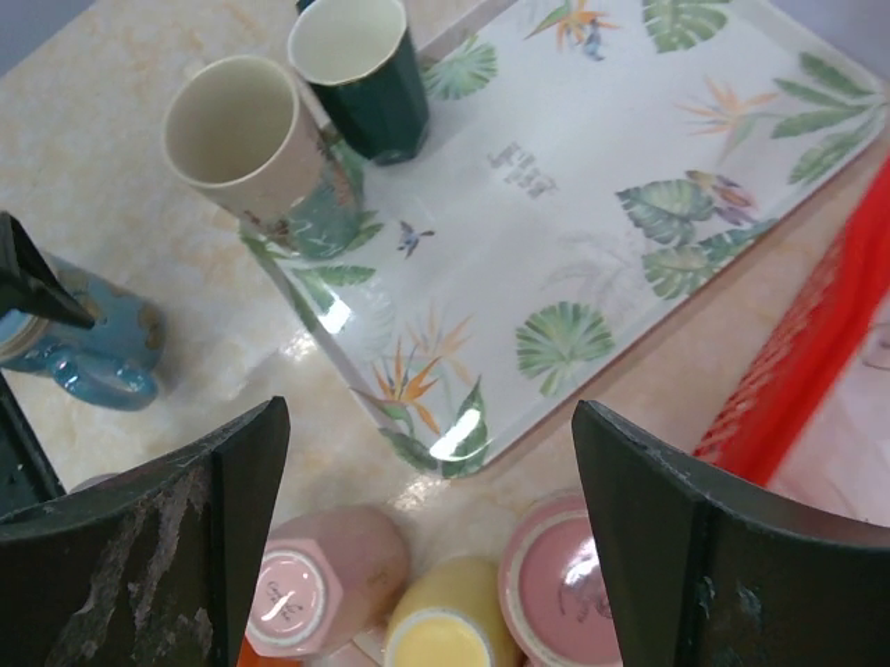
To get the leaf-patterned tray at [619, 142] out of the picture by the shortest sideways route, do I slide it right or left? right
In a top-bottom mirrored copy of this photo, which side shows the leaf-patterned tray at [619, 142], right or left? right
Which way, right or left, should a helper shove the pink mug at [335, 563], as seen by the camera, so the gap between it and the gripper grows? left
